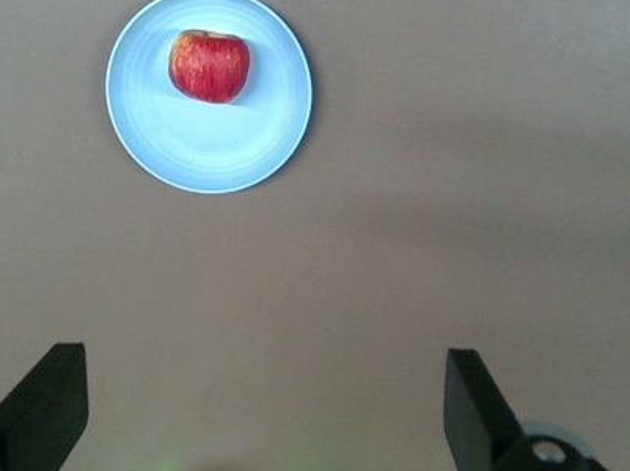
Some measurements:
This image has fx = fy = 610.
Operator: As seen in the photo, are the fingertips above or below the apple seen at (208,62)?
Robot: below
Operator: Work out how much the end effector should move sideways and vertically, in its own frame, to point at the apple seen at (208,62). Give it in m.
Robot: left by 0.075 meters and up by 0.110 meters
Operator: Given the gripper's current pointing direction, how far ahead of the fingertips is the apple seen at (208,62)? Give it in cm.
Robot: 37.8 centimeters
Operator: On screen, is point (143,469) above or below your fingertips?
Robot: below
